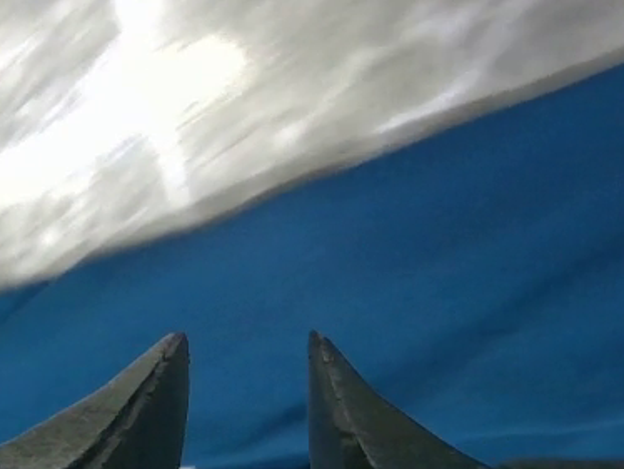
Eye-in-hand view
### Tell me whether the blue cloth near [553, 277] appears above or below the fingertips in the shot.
above

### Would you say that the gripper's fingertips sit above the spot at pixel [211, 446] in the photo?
yes

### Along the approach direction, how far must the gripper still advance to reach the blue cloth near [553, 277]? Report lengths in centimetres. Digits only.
5.8

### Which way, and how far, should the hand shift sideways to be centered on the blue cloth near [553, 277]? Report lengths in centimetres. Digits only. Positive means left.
-10.0

